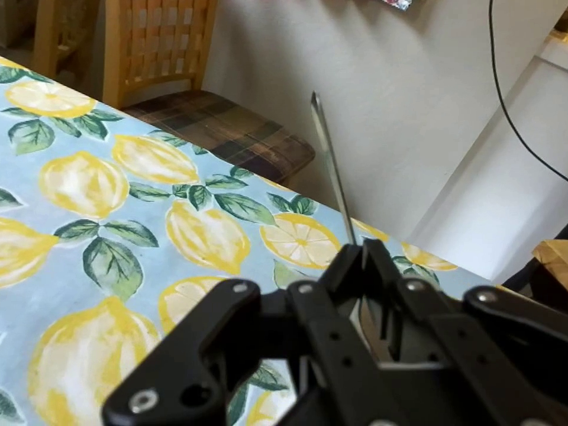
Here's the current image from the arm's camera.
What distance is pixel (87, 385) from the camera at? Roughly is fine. ~23 cm
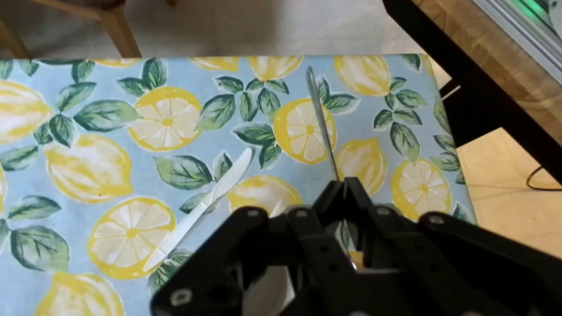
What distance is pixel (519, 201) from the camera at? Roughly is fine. ~129 cm
